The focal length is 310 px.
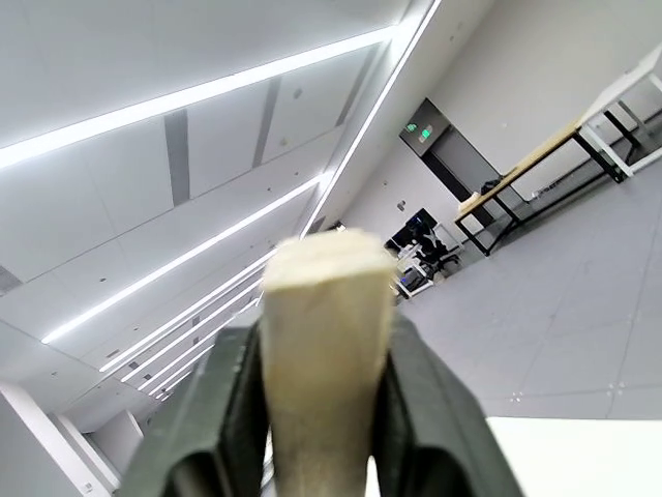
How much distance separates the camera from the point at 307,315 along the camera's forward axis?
6.1 cm

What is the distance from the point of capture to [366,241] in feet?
0.239

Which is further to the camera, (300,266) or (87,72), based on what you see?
(87,72)

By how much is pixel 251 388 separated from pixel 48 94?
7.459ft

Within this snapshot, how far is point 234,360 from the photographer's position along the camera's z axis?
67 millimetres

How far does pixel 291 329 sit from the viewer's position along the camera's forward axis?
0.203 ft

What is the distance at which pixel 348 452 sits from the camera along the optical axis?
7.3cm

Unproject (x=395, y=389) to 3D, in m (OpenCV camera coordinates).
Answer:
(0.014, 0.023, 0.061)

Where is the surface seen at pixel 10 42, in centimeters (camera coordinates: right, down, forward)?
(-139.2, -102.1, 132.0)

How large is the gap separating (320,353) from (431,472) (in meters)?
0.028

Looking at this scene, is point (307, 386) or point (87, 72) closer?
point (307, 386)

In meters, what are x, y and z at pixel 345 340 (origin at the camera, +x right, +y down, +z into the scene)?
(0.004, 0.013, 0.063)

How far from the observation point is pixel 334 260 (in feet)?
0.215

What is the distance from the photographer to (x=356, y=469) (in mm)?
75

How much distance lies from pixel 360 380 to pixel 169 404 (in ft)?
0.127

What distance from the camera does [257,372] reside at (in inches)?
2.70

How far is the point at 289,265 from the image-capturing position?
67 millimetres

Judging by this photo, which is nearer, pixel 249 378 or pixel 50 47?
pixel 249 378

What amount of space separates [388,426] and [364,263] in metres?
0.033

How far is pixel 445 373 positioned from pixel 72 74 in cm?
226.6
